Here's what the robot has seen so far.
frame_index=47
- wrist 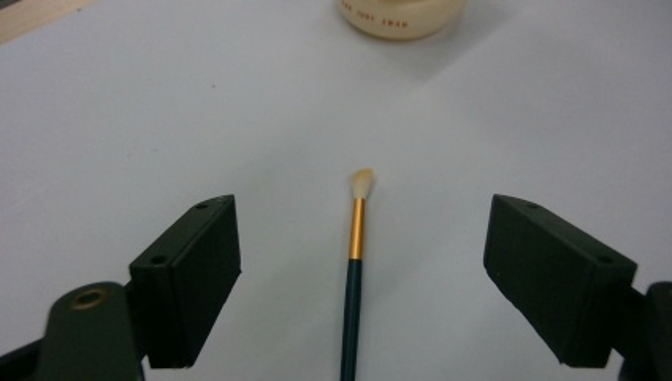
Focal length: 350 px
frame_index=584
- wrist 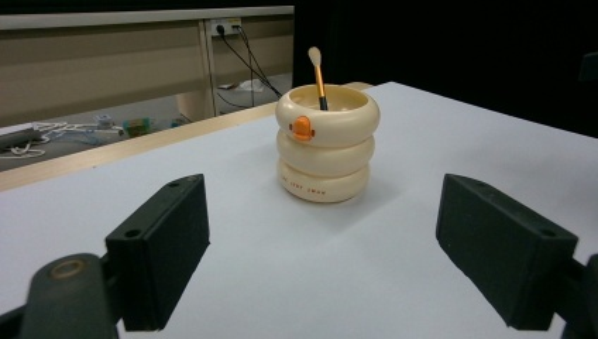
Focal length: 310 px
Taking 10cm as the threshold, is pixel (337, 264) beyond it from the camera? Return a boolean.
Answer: true
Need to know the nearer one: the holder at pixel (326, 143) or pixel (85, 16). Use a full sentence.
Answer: Out of the holder at pixel (326, 143) and pixel (85, 16), closest to the camera is the holder at pixel (326, 143).
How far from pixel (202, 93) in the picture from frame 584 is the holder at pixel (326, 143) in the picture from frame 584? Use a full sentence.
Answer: The holder at pixel (326, 143) in the picture from frame 584 and pixel (202, 93) in the picture from frame 584 sit about 169.5cm from each other.
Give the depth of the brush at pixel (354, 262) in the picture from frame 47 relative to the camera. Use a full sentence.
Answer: The brush at pixel (354, 262) in the picture from frame 47 lies at roughly 18.1cm from the camera.
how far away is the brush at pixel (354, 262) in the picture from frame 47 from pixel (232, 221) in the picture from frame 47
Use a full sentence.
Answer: The segment joining pixel (232, 221) in the picture from frame 47 and the brush at pixel (354, 262) in the picture from frame 47 has a length of 9.8cm.
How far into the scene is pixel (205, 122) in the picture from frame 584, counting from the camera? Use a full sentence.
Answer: Pixel (205, 122) in the picture from frame 584 has a depth from the camera of 54.2cm.
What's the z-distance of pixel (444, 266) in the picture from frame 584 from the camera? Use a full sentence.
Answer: Along the camera's viewing axis, pixel (444, 266) in the picture from frame 584 is 25.5cm out.
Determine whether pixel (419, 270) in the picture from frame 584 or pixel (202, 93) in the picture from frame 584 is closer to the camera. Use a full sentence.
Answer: Of pixel (419, 270) in the picture from frame 584 and pixel (202, 93) in the picture from frame 584, the shallower in depth is pixel (419, 270) in the picture from frame 584.
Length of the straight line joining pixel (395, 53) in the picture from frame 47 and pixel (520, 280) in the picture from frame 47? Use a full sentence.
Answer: Pixel (395, 53) in the picture from frame 47 and pixel (520, 280) in the picture from frame 47 are 20.1cm apart.
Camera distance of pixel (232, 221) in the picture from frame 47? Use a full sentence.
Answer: The z-distance from the camera to pixel (232, 221) in the picture from frame 47 is 9.6cm.
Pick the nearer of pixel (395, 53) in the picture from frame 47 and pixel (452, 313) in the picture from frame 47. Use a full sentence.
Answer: Checking pixel (395, 53) in the picture from frame 47 against pixel (452, 313) in the picture from frame 47, the one with less depth is pixel (452, 313) in the picture from frame 47.
